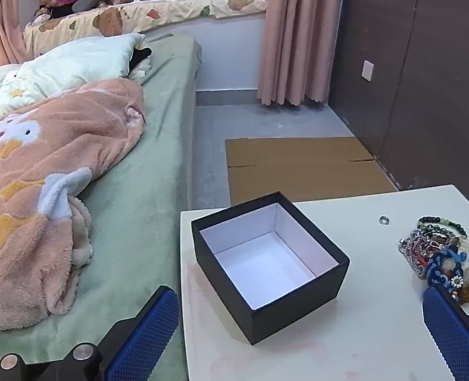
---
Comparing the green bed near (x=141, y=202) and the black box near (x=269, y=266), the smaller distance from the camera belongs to the black box.
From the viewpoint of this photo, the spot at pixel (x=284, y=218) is 1.1 ft away.
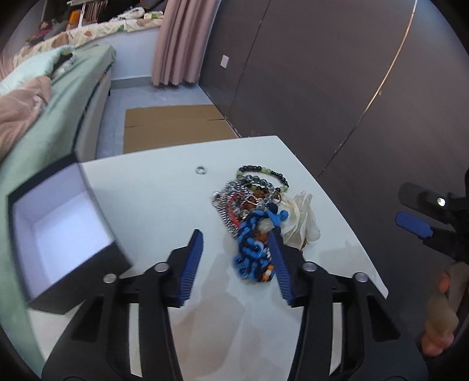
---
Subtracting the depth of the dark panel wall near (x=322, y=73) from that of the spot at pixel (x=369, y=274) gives -1.1 ft.
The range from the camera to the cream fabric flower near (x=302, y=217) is 0.6 ft.
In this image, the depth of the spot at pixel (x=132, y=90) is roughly 4.0 ft.
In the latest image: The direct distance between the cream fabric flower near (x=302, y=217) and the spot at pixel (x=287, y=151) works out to 0.6 ft.
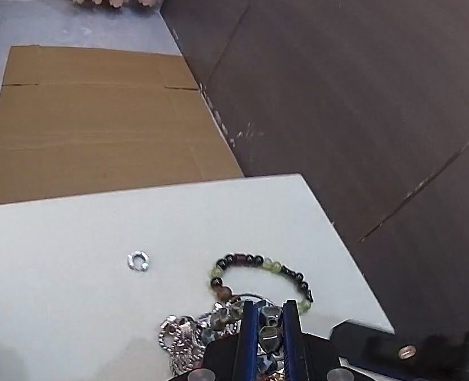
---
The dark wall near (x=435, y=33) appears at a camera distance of 1.7 ft.
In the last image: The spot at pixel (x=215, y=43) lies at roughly 3.7 ft from the camera.
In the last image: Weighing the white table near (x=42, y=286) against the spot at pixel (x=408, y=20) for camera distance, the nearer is the white table near (x=42, y=286).
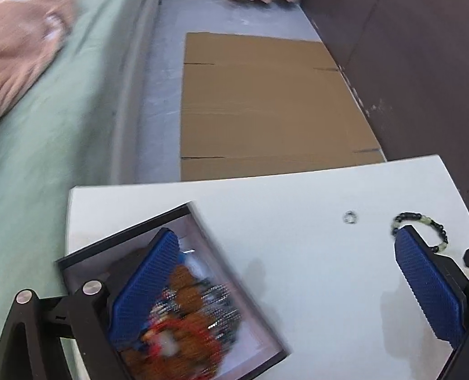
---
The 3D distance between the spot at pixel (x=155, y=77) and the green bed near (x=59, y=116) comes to 2.5 ft.
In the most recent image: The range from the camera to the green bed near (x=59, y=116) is 0.9 ft.
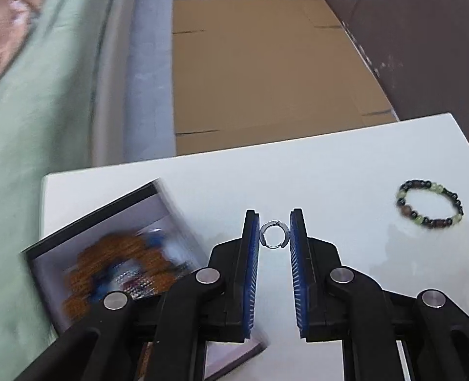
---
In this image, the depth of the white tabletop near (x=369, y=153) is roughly 0.9 ft.
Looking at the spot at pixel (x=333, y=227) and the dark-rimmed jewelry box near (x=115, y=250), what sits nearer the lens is the dark-rimmed jewelry box near (x=115, y=250).
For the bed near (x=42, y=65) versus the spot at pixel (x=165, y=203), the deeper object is the bed near (x=42, y=65).
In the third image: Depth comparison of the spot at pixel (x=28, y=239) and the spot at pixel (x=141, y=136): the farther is the spot at pixel (x=141, y=136).
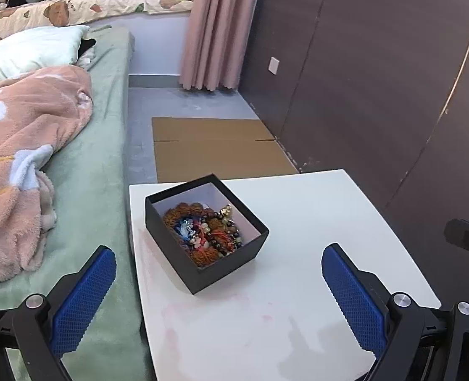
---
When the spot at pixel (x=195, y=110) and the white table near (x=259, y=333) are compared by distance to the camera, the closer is the white table near (x=259, y=333).
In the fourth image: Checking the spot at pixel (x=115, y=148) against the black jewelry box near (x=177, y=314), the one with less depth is the black jewelry box near (x=177, y=314).
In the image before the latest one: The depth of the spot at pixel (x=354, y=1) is 3.0 ft.
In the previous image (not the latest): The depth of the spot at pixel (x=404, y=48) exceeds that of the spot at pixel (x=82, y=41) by 1.2 ft.
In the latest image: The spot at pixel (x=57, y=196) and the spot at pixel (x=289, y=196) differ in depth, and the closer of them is the spot at pixel (x=57, y=196).
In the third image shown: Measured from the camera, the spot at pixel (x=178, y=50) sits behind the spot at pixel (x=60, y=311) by 3.9 ft.
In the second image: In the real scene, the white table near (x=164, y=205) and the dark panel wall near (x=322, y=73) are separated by 2.3 ft, point to point.
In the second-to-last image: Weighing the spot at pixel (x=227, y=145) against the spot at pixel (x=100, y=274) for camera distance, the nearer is the spot at pixel (x=100, y=274).
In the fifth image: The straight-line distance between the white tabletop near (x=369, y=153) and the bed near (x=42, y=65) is 1.3 ft.
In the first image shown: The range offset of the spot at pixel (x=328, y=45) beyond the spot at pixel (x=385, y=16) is 1.4 ft.
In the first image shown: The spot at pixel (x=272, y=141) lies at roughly 4.9 ft from the camera.
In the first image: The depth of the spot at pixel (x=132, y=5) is 4.7 ft.
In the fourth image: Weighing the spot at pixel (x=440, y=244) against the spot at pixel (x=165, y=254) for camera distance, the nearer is the spot at pixel (x=165, y=254).
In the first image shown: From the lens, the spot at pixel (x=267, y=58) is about 5.1 ft away.
